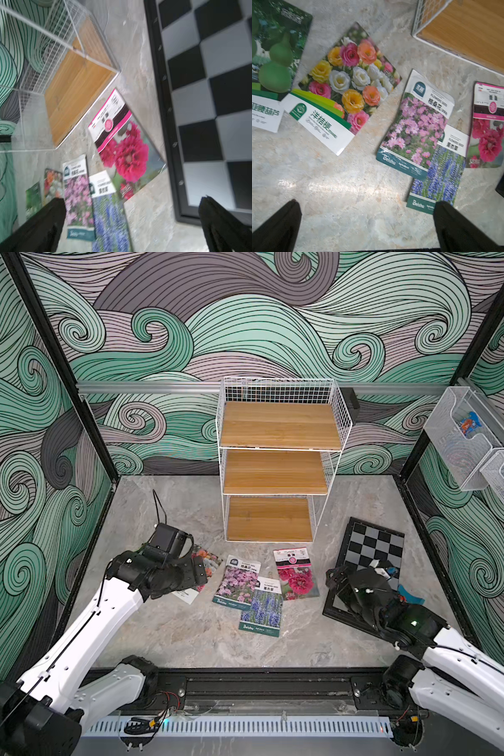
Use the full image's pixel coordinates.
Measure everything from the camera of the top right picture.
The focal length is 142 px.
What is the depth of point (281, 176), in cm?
22.3
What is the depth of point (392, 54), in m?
0.250
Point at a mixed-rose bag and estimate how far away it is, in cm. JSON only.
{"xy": [349, 87], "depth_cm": 23.6}
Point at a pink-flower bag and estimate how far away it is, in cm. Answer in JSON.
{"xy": [414, 124], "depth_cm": 26.6}
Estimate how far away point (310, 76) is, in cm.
22.0
